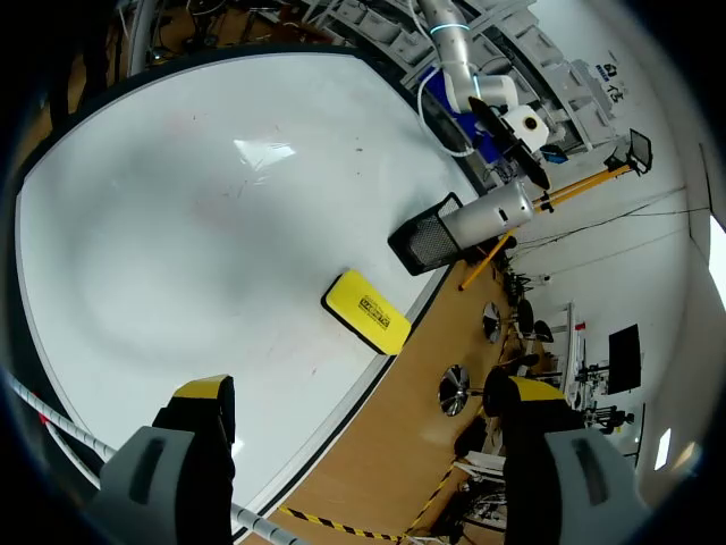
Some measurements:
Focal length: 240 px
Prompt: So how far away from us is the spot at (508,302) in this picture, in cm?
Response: 228.5 cm, roughly.

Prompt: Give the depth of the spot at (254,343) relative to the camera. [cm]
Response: It's about 21.2 cm away.

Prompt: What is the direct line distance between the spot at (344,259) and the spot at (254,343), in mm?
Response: ~148 mm

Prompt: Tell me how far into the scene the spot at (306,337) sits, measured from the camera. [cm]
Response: Somewhere near 24.6 cm.

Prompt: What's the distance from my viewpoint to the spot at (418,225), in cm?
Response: That's 31.0 cm.

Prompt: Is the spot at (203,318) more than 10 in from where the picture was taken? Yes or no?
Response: No

